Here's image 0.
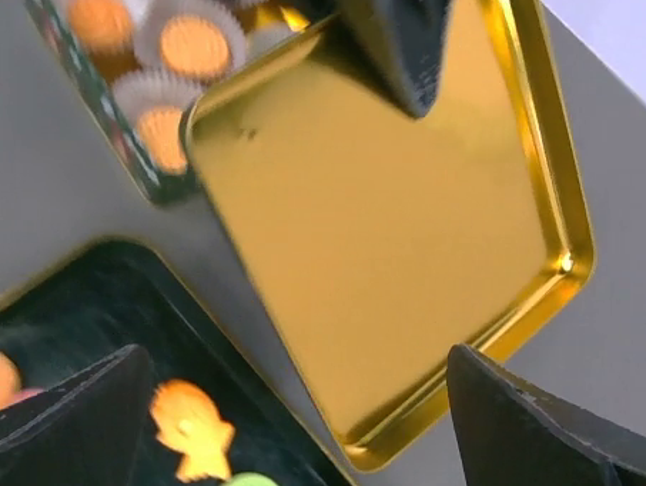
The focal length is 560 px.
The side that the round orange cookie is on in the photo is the left.
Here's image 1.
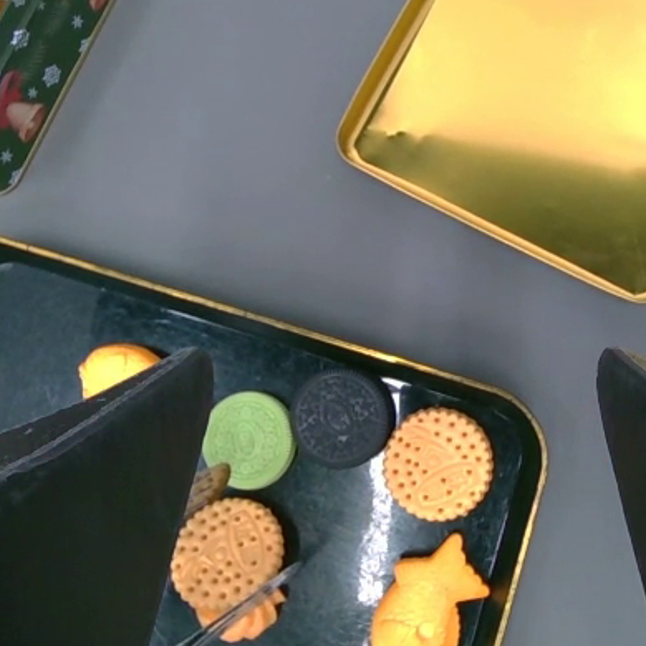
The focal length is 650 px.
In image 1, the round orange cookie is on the right.
